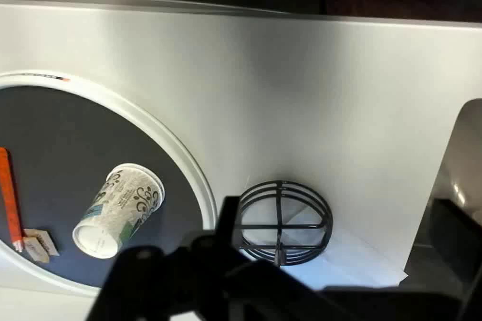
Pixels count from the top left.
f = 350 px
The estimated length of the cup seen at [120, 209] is 14.4 centimeters.
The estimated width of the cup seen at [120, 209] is 7.4 centimeters.
